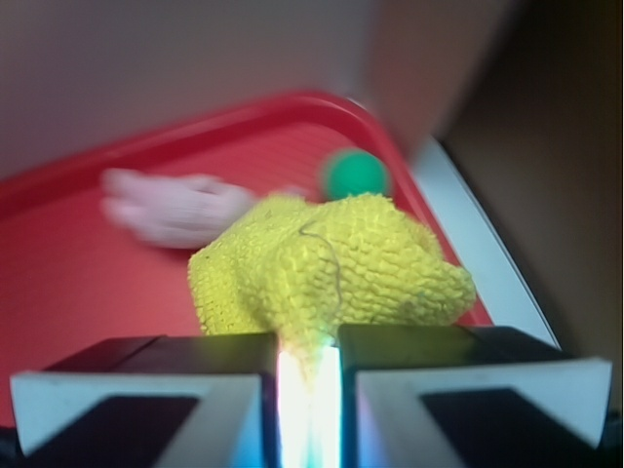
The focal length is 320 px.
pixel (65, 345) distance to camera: 7.6 inches.
